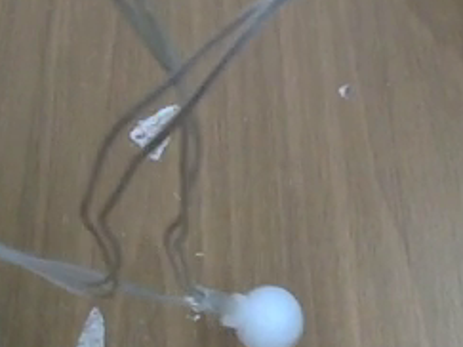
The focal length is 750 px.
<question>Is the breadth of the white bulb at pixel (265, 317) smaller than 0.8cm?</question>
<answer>no</answer>
